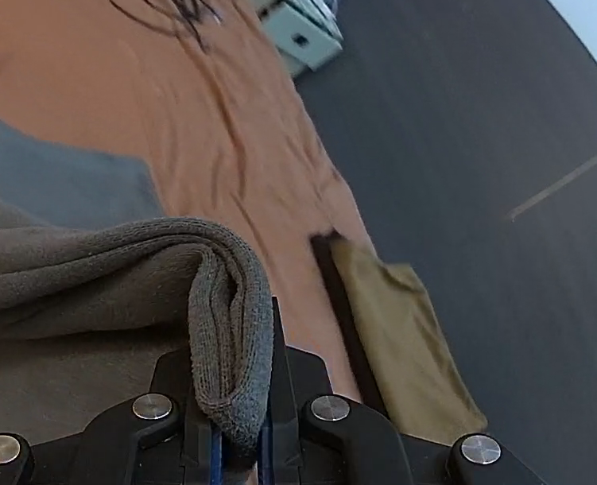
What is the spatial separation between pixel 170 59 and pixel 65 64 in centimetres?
20.4

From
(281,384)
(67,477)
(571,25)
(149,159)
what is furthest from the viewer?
(571,25)

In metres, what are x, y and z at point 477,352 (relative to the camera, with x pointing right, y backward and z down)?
(0.572, -1.459, 0.358)

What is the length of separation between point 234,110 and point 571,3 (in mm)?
1317

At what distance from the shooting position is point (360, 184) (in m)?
1.701

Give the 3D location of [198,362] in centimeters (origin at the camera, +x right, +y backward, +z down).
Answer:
(-1.8, -8.5, 2.2)

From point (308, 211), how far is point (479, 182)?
37.61 inches

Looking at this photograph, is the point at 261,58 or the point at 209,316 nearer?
the point at 209,316

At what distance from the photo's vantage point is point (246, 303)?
0.094 m

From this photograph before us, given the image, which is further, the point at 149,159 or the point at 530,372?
the point at 530,372

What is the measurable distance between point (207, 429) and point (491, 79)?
1.624m

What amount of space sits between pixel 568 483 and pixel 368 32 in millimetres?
1727

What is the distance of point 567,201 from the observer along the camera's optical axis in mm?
1327

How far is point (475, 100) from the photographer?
1485 mm

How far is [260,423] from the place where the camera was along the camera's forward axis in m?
0.081

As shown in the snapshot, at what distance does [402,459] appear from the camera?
6.9 cm

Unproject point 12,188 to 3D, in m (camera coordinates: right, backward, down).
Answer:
(-0.224, -0.334, -0.038)

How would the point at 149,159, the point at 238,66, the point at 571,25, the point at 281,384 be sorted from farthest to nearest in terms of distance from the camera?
the point at 571,25 > the point at 238,66 > the point at 149,159 > the point at 281,384

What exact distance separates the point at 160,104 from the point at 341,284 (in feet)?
1.115

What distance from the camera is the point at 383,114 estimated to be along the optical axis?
1657mm

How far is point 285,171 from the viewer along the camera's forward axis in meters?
0.727

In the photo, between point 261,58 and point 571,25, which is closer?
point 261,58

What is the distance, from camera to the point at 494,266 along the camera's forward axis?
4.741ft
